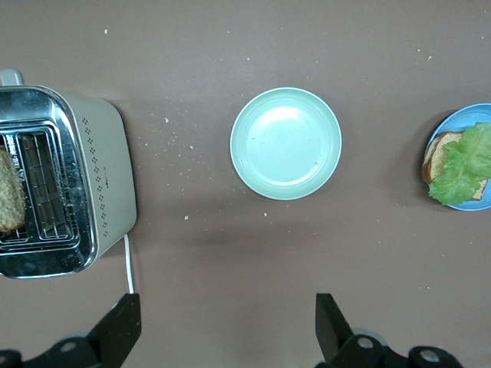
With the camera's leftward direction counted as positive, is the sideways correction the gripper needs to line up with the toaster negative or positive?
Positive
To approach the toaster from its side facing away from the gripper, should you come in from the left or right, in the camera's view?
Left
